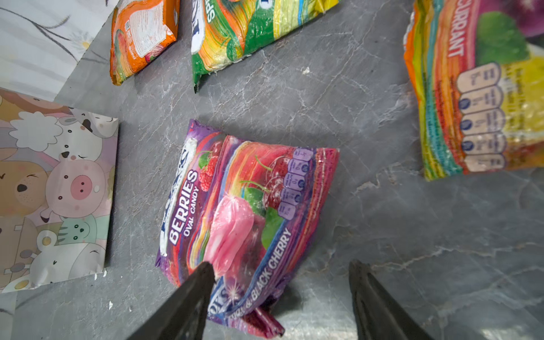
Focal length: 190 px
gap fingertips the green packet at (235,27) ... 16.8 cm.
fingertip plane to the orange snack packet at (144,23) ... 24.7 cm.
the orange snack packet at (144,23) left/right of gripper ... Left.
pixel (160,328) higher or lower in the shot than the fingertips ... Lower.
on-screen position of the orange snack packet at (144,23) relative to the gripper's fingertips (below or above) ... Above.
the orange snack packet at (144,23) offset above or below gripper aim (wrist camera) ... Up: 12.9 cm.
